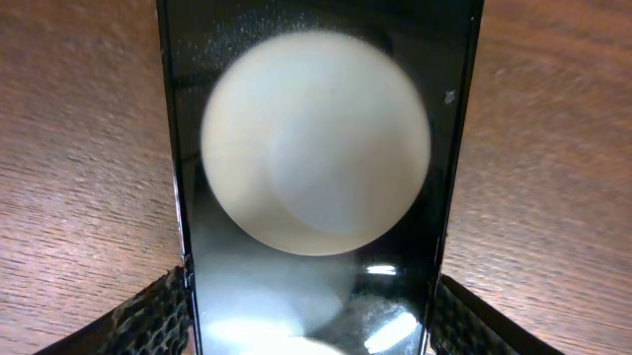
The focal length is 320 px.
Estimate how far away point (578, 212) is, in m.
0.098
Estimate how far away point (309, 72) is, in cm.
8.2
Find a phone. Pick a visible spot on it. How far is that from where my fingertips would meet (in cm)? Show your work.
Where the fingertips would meet: at (313, 291), depth ≈ 9.5 cm
Phone: at (341, 304), depth ≈ 10.2 cm
Forward = object depth − fingertip depth = 10.2 − 9.5 = 0.7 cm
Right of the fingertips ≈ 0.9 cm
Down from the fingertips ≈ 0.6 cm
Total distance = √(forward² + right² + down²) = √(0.7² + 0.9² + 0.6²) = 1.3 cm
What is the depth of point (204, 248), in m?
0.097
